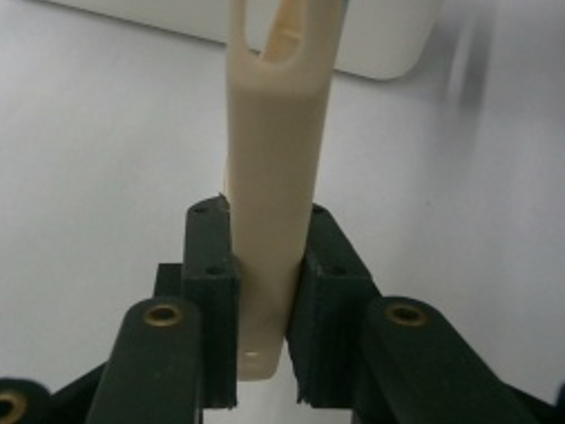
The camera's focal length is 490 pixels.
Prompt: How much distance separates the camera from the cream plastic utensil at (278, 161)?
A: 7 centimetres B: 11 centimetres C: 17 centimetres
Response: A

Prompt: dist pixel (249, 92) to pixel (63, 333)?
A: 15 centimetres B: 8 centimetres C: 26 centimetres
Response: A

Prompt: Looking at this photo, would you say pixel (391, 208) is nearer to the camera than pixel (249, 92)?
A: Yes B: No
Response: B

